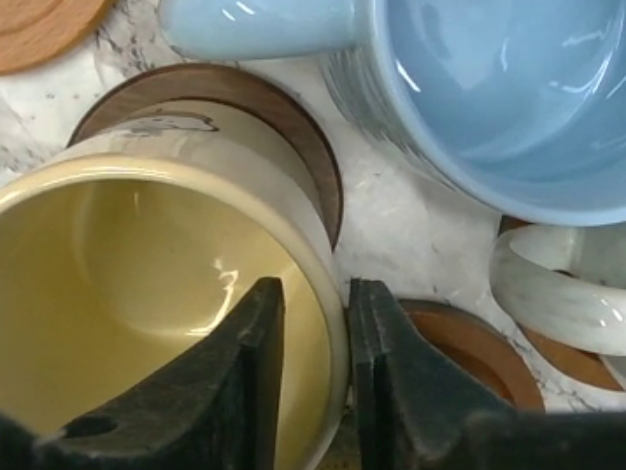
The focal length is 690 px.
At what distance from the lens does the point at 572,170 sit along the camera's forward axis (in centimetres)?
17.0

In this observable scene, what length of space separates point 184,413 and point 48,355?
0.106 m

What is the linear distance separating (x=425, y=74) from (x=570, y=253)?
73mm

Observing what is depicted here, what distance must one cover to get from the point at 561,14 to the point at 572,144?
0.157 feet

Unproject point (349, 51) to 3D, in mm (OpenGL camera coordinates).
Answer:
(8, 39, -145)

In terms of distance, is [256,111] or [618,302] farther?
[256,111]

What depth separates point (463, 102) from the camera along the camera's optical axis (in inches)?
8.67

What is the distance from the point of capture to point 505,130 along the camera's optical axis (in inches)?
8.47

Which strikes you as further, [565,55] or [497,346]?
[497,346]

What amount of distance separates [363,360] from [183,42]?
3.11 inches

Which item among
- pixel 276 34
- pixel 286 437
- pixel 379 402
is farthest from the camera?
pixel 286 437

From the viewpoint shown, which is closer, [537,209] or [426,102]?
[537,209]

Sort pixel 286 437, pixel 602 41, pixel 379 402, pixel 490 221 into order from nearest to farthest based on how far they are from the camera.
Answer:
pixel 379 402, pixel 286 437, pixel 602 41, pixel 490 221

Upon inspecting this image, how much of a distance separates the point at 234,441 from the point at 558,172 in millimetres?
112

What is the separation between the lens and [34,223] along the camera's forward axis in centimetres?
16.5

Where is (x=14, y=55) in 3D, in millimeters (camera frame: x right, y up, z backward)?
(-87, 53, -204)

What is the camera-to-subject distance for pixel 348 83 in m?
0.161

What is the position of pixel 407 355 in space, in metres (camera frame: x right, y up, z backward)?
(0.013, -0.017, -0.098)

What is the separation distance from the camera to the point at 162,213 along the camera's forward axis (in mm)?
202

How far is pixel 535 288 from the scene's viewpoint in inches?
6.41

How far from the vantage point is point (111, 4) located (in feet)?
0.670

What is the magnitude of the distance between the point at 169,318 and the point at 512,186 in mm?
113

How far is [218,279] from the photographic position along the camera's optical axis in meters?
0.212
